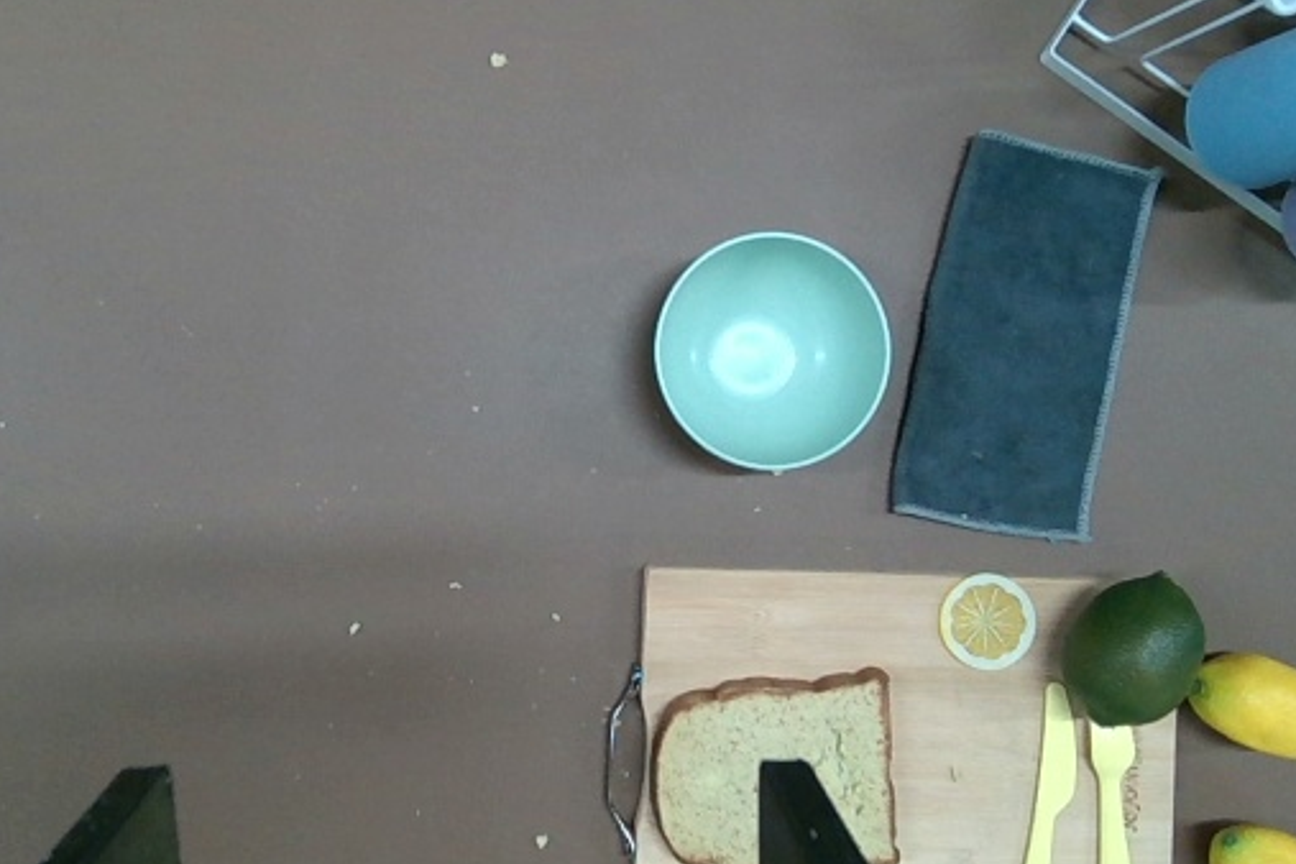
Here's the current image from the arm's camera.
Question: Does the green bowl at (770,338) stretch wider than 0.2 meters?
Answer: nope

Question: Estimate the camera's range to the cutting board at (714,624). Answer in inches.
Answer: 23.4 inches

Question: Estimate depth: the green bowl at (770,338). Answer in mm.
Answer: 594 millimeters

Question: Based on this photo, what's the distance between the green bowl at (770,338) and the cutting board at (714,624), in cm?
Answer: 17.5 centimeters

